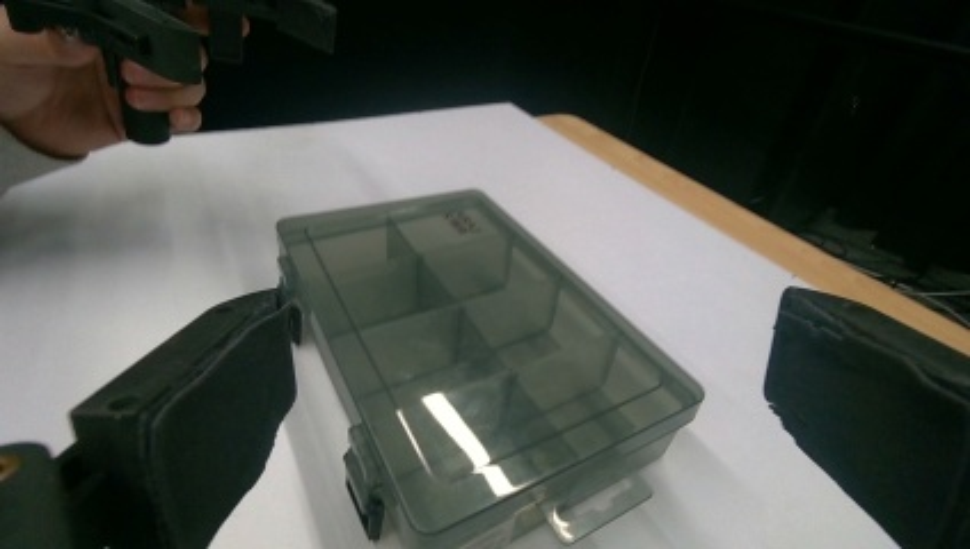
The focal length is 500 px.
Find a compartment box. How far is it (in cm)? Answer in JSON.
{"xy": [515, 401], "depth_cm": 20.1}
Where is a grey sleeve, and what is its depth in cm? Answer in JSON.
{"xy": [26, 165], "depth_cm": 30.3}
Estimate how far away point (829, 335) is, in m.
0.07
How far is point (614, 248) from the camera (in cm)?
38.2
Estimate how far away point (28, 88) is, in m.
0.27
